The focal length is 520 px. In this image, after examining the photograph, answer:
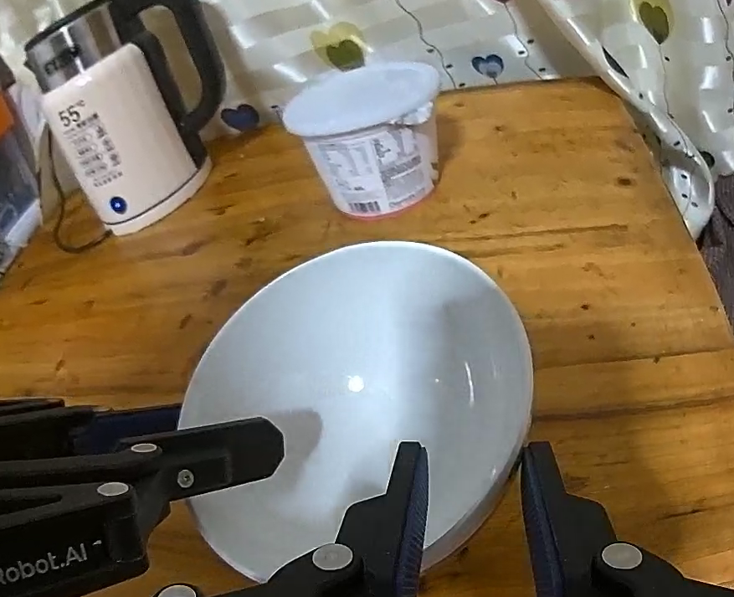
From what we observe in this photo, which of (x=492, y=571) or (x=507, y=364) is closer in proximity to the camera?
(x=507, y=364)

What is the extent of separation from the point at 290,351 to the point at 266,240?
0.806 ft

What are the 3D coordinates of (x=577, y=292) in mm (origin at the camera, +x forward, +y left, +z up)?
(280, -121, 4)

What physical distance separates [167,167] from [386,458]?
42.9cm

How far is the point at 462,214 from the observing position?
0.362 metres

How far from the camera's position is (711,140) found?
495mm

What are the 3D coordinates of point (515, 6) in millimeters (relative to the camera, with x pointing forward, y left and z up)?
(492, -151, 330)

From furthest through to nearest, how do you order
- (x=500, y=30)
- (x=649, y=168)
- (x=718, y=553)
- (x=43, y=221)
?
(x=43, y=221)
(x=500, y=30)
(x=649, y=168)
(x=718, y=553)

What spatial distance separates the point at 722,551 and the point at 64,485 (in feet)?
0.757

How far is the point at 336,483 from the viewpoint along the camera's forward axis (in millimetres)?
167

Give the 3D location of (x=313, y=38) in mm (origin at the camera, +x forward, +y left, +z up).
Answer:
(538, 73, 297)

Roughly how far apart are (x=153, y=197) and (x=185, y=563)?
37.2cm

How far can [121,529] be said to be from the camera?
0.085 m

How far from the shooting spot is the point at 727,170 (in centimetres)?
51.5

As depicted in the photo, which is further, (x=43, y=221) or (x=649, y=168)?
(x=43, y=221)

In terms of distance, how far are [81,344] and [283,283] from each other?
0.314 meters

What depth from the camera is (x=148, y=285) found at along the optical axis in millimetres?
422

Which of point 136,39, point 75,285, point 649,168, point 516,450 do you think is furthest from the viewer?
point 75,285

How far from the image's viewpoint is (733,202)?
49.8cm

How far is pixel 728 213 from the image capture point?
502 millimetres

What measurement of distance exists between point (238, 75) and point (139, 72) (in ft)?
0.449

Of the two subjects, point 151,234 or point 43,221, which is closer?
point 151,234

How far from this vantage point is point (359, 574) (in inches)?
2.94
